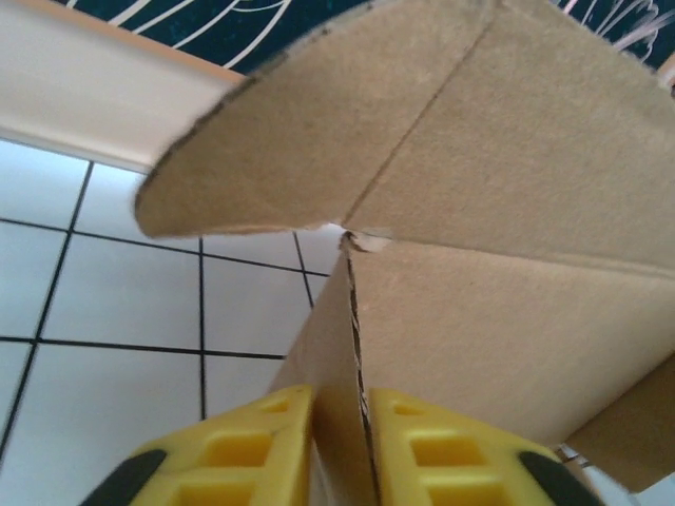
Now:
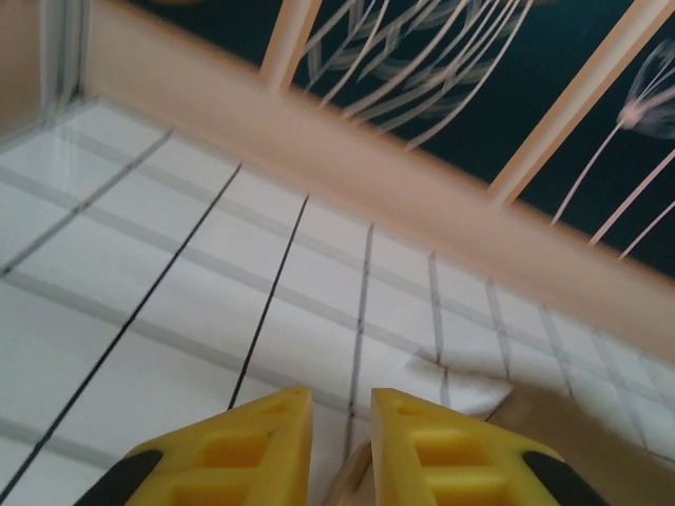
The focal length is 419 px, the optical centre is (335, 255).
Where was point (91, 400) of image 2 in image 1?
out of view
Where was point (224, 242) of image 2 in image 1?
out of view
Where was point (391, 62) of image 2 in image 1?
out of view
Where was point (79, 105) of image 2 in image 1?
out of view
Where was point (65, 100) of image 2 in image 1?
out of view
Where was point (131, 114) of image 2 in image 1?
out of view
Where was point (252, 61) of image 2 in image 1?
out of view
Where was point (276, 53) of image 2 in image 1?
out of view
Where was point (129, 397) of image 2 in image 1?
out of view
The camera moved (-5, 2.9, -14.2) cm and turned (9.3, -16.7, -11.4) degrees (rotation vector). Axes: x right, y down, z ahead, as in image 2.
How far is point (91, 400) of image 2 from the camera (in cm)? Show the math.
Same point in image 1: out of view, so can't triangulate
Estimated depth ≈ 28.0 cm
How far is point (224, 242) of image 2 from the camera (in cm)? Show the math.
Same point in image 1: out of view, so can't triangulate
Estimated depth ≈ 44.7 cm
